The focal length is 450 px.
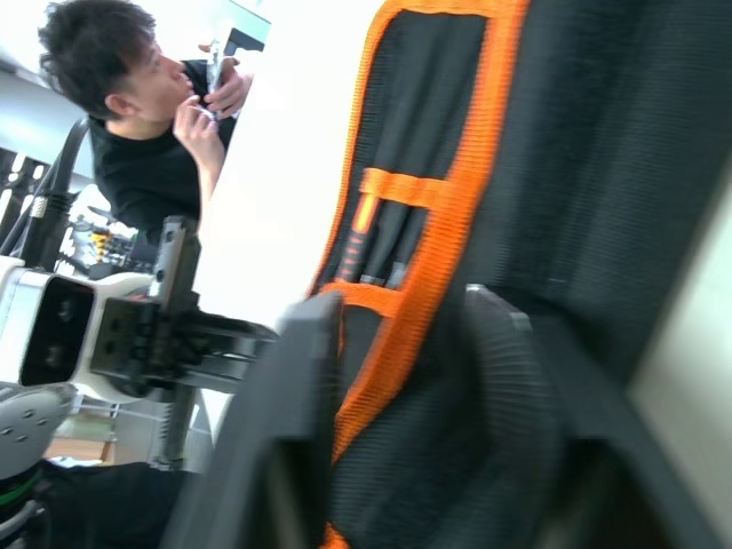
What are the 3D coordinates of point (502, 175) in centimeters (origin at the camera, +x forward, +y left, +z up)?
(10.2, -3.2, 2.2)

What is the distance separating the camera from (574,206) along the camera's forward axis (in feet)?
0.294

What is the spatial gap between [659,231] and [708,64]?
1.15 inches

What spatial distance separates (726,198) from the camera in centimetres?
7.4

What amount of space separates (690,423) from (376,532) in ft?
0.204

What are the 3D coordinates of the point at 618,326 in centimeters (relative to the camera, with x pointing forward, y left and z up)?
(8.0, -4.6, -1.0)

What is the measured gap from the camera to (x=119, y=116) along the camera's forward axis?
3.137 feet

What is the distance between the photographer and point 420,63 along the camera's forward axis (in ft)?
0.511

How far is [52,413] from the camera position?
0.244 meters

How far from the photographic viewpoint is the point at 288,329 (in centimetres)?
7.4

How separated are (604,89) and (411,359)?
7.2cm

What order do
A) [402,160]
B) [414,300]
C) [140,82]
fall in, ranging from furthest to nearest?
[140,82]
[402,160]
[414,300]

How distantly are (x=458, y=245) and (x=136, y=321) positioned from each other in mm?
157

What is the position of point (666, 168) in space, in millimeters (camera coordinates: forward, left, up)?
(78, -53, 18)

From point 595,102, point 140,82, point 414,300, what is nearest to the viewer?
point 595,102

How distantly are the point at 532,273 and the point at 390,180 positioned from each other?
0.074 m

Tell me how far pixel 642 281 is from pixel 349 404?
2.83 inches

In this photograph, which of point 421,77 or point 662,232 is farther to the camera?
point 421,77

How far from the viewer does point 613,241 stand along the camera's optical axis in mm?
82

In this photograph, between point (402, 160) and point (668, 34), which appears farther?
point (402, 160)

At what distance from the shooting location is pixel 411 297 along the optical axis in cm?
11.3

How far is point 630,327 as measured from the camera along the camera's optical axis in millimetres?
79

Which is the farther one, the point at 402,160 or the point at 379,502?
the point at 402,160
